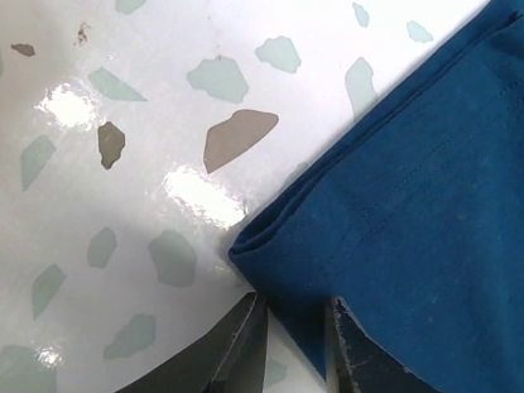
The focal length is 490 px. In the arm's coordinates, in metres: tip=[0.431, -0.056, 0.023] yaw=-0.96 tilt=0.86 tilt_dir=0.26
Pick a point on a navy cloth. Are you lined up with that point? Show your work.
Navy cloth: pixel (510, 223)
Spot straight below the gripper: (283, 301)
Error right in the picture ~ 0.093 m
Error up in the picture ~ 0.024 m
Picture right, in the arm's axes = (cos(yaw), sin(yaw)) = (cos(-0.96), sin(-0.96)) = (0.574, -0.819)
Picture up, in the arm's axes = (-sin(yaw), cos(yaw)) = (0.819, 0.574)
Move = error right * picture right + error up * picture up = 0.093 * (0.574, -0.819) + 0.024 * (0.819, 0.574) = (0.073, -0.062) m
Target = tip + move = (0.431, -0.056) + (0.073, -0.062) = (0.504, -0.118) m
Distance to move = sqrt(0.073**2 + (-0.062)**2) = 0.096 m
Lined up (within 0.02 m)? 0.096 >= 0.02, so no
